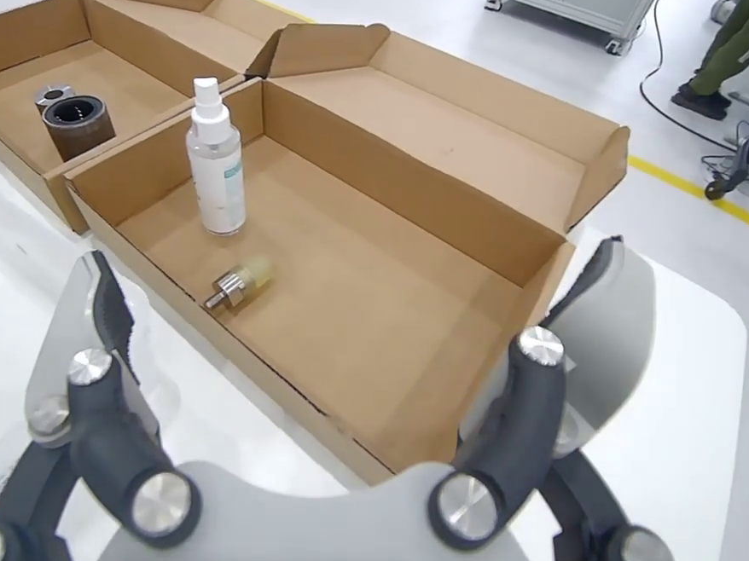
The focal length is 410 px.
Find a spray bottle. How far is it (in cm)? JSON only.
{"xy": [215, 166], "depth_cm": 30.2}
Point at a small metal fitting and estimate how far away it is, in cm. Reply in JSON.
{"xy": [240, 284], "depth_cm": 30.9}
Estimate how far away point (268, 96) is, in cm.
42.3
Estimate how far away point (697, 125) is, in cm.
201.8
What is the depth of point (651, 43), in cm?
277.7
